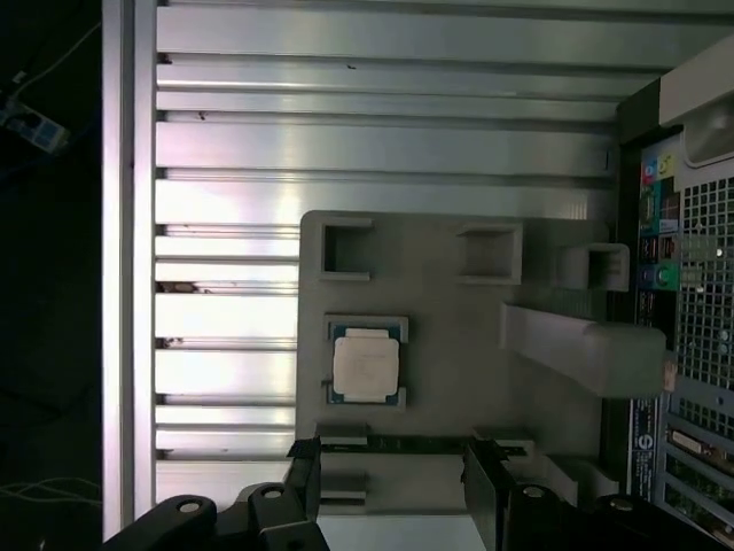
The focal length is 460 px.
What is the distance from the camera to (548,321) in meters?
0.242

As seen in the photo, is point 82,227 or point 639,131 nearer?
point 639,131

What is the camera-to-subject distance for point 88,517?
1.123 metres

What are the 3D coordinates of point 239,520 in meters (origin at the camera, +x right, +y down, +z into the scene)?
(-0.028, 0.053, 0.099)

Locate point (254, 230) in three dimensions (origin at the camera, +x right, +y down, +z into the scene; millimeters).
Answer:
(-79, -36, 318)

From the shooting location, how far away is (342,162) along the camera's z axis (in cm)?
31.7

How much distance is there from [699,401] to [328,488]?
22.8 centimetres

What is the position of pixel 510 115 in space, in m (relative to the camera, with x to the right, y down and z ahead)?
(0.102, -0.117, 0.320)

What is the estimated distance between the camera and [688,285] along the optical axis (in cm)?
26.1

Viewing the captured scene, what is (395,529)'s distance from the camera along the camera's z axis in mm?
326

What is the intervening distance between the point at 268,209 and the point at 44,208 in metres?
1.062

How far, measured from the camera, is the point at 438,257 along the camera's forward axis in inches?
12.38

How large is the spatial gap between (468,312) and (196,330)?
0.191m

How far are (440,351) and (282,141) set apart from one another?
0.601 ft

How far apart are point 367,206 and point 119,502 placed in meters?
0.273

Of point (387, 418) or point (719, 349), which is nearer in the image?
point (719, 349)

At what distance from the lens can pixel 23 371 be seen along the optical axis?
1104 millimetres

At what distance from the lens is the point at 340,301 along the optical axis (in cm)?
31.3

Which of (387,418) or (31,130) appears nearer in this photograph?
(387,418)

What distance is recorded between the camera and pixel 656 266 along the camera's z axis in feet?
0.947

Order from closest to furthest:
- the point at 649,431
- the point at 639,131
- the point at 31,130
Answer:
the point at 639,131
the point at 649,431
the point at 31,130

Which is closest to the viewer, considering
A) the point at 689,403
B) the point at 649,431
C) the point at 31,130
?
the point at 689,403

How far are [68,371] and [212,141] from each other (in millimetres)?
1064
